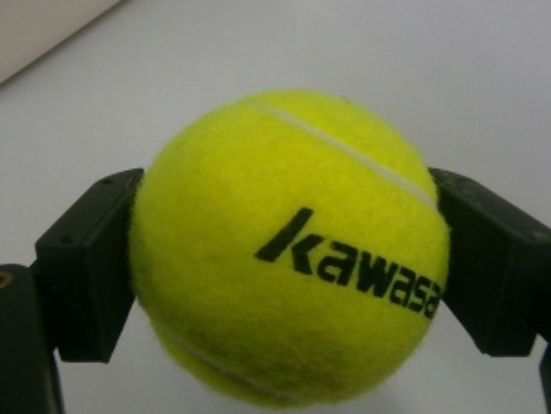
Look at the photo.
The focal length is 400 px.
Please report the distance between the lens and the tennis ball at (290, 250). Report lengths in cm. Answer in a sentence.
Answer:
The tennis ball at (290, 250) has a depth from the camera of 6.4 centimeters.
In this image, which is closer: point (74, 21) or point (85, 200)? Answer in a sentence.
Answer:
Point (74, 21) and point (85, 200) differ in depth, and the closer of them is point (85, 200).
need distance point (85, 200) to the tennis ball at (290, 250)
Report lengths in cm. Answer in a sentence.
Answer:
In the real scene, point (85, 200) and the tennis ball at (290, 250) are separated by 4.8 centimeters, point to point.
In this image, which is closer: point (502, 33) or point (112, 361)? Answer in a sentence.
Answer:
Comparing how far point (502, 33) and point (112, 361) are from the camera, the nearer is point (112, 361).
